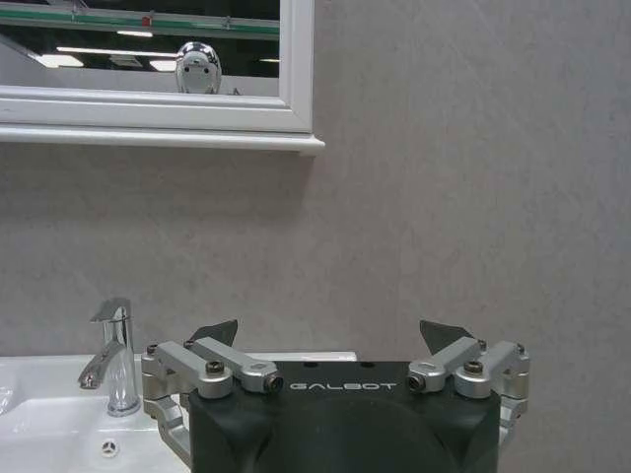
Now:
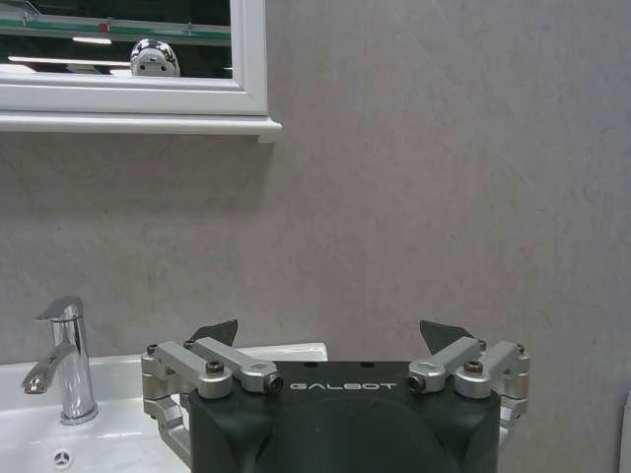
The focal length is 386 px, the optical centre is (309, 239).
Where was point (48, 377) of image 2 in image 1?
[100, 375]
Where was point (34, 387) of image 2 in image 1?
[88, 384]
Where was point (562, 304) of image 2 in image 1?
[601, 325]
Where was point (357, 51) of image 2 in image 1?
[401, 66]
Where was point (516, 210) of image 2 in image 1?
[557, 228]
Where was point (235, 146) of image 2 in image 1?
[276, 158]
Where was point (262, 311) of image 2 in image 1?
[296, 319]
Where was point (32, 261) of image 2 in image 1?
[85, 262]
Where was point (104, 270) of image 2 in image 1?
[149, 273]
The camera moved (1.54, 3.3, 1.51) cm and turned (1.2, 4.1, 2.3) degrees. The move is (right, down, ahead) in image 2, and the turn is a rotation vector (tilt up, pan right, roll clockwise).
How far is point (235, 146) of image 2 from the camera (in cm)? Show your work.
Same point in image 1: (276, 158)
Lens distortion: small
Without the rotation = (276, 158) rotated by (-1.2, -4.1, -2.3) degrees = (245, 168)
Shift in y = 168 - 146 = 22 px
Pixels from centre = 168 - 239 = -71 px
Depth = (focal length * move down - pixels from centre * move ahead) / shift = (386 * 3.3 - (-71) * 1.51) / 22 = (1273.8 - (-107.21)) / 22 = 1381.01 / 22 = 62.8 cm
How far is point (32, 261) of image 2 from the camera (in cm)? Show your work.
Same point in image 1: (85, 262)
Lens distortion: small
Without the rotation = (85, 262) rotated by (-1.2, -4.1, -2.3) degrees = (47, 281)
Shift in y = 281 - 261 = 20 px
Pixels from centre = 281 - 239 = 42 px
Depth = (focal length * move down - pixels from centre * move ahead) / shift = (386 * 3.3 - 42 * 1.51) / 20 = (1273.8 - 63.42) / 20 = 1210.38 / 20 = 60.5 cm
